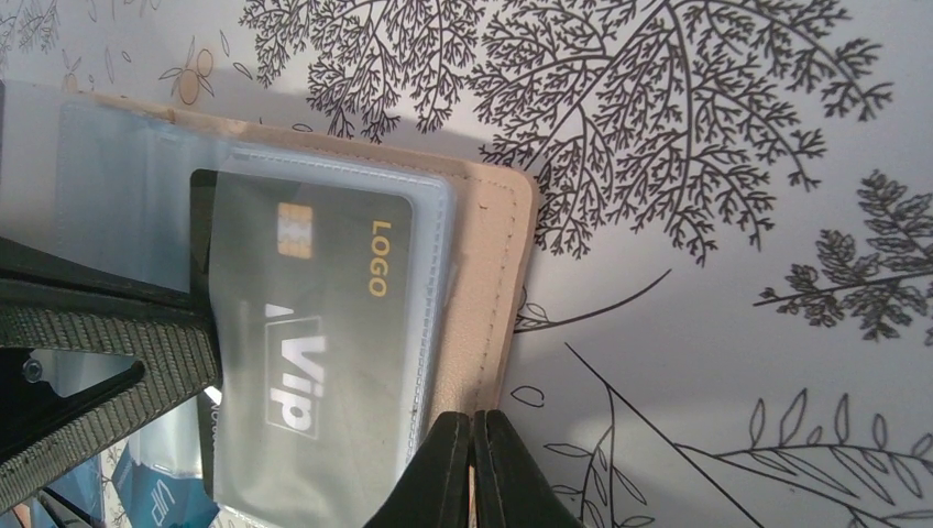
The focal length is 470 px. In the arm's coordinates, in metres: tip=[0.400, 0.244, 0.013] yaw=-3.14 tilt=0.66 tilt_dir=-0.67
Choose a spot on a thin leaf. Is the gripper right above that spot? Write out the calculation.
Thin leaf: pixel (791, 418)
Where the gripper would land: (485, 431)
Error right in the image ≈ 0.053 m
Error up in the image ≈ 0.012 m
Image right, in the arm's axes = (cos(yaw), sin(yaw)) = (cos(-3.14), sin(-3.14)) = (-1.000, -0.002)
Image up, in the arm's axes = (-sin(yaw), cos(yaw)) = (0.002, -1.000)
Move = error right × image right + error up × image up = 0.053 × (-1.000, -0.002) + 0.012 × (0.002, -1.000) = (-0.053, -0.012) m
Target = tip + move = (0.400, 0.244) + (-0.053, -0.012) = (0.347, 0.232) m
Length of the move = √((-0.053)² + (-0.012)²) = 0.054 m
Lined up (within 0.02 m)? 0.054 ≥ 0.02, so no
